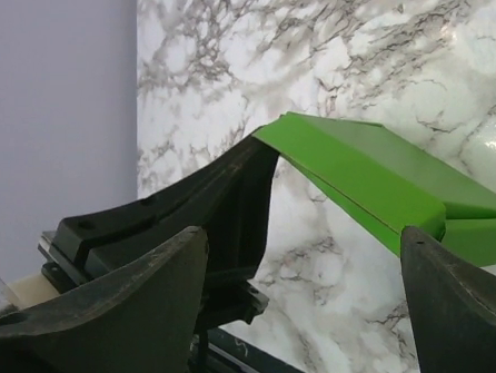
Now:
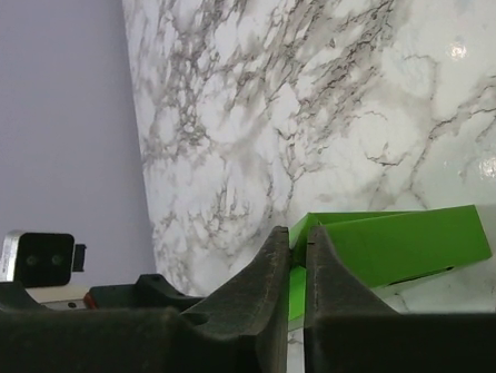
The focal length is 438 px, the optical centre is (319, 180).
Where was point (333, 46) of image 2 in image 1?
[400, 11]
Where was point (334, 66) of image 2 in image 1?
[398, 30]
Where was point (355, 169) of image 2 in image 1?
[401, 130]
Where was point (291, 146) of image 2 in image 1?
[333, 98]
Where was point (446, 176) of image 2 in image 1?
out of view
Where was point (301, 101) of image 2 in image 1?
[353, 57]
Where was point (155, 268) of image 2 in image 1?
[135, 196]
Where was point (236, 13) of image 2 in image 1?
out of view
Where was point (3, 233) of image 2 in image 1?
out of view
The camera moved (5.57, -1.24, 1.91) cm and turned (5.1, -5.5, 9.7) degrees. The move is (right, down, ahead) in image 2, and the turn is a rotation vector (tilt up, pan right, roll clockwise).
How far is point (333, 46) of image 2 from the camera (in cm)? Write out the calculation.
Same point in image 1: (400, 11)
Lens distortion: small
Without the rotation = (400, 11) rotated by (-5.1, 5.5, -9.7) degrees = (415, 37)
Shift in x = 415 - 333 = 82 px
Pixels from centre = 415 - 319 = 96 px
Depth = (focal length · move right - pixels from centre · move ahead) / shift = (438 · 5.57 - 96 · 1.91) / 82 = (2439.66 - 183.36) / 82 = 2256.3 / 82 = 27.5 cm
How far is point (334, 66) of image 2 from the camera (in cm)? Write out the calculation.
Same point in image 1: (398, 30)
Lens distortion: small
Without the rotation = (398, 30) rotated by (-5.1, 5.5, -9.7) degrees = (416, 55)
Shift in x = 416 - 334 = 82 px
Pixels from centre = 416 - 319 = 97 px
Depth = (focal length · move right - pixels from centre · move ahead) / shift = (438 · 5.57 - 97 · 1.91) / 82 = (2439.66 - 185.27) / 82 = 2254.39 / 82 = 27.5 cm
